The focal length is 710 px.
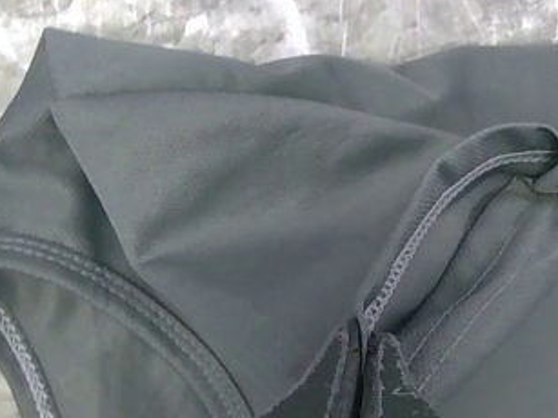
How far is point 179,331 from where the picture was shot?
0.23 meters

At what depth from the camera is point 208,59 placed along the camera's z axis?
0.24 metres

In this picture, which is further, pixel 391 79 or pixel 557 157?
pixel 391 79

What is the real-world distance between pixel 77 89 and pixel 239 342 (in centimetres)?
9.3

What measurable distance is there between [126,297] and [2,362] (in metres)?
0.04

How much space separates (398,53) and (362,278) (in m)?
0.09

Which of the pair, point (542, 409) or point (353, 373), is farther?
point (542, 409)

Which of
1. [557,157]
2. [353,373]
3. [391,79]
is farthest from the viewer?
[391,79]

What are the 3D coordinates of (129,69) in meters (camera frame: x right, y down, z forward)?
(-0.045, -0.042, 0.233)

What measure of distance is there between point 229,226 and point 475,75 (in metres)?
0.11

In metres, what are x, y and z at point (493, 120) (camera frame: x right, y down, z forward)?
(0.079, -0.033, 0.258)

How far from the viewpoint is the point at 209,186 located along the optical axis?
0.23m

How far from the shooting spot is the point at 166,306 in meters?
0.24

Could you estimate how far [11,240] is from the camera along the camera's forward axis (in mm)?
223

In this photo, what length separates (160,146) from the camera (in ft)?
0.74

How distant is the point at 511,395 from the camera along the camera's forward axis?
250 millimetres

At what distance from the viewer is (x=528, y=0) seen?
0.890ft

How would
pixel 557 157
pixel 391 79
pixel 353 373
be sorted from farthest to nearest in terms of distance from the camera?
pixel 391 79 → pixel 557 157 → pixel 353 373

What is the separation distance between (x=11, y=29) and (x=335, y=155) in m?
0.11

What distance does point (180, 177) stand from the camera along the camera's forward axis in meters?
0.23

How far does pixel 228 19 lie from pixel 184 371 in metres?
0.12

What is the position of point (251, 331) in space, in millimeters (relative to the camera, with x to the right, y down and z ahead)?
(-9, 41, 238)

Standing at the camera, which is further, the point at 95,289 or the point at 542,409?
the point at 542,409
